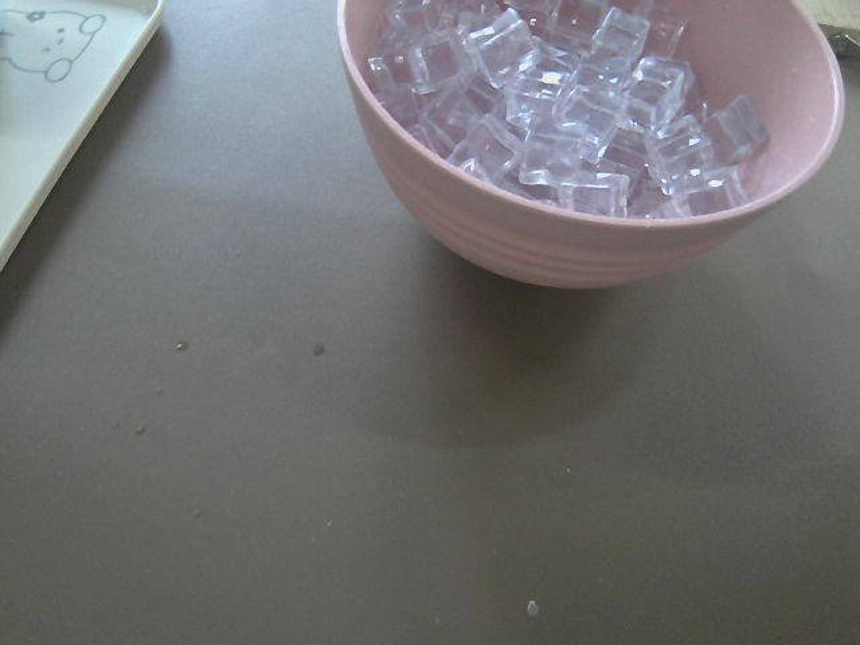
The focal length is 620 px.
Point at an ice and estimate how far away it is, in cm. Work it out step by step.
Position in the image: (503, 47)
Opposite edges: (478, 64), (530, 31)
Apparent size = √((530 − 478)² + (64 − 31)²) = 62 px
Real size ≈ 2.7 cm
Depth = focal length × real size / apparent size = 620 × 2.7 / 62 = 27.0 cm
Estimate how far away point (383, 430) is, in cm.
26.5
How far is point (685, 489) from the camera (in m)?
0.263
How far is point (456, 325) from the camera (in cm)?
29.4
